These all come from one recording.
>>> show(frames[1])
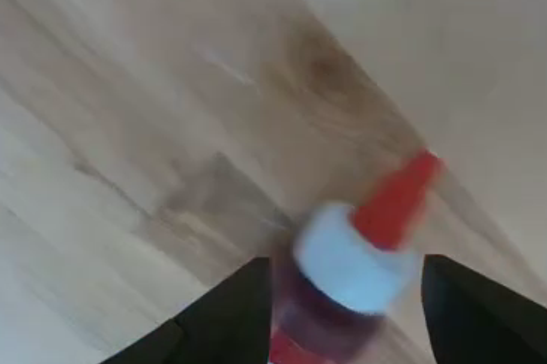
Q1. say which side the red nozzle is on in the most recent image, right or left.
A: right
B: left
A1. A

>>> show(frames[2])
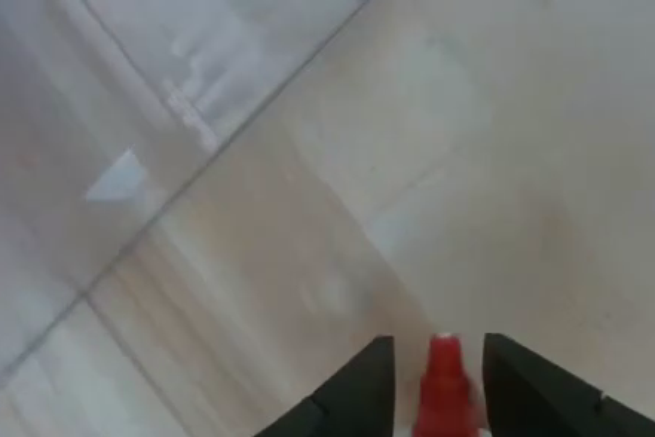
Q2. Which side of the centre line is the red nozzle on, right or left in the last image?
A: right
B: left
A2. A

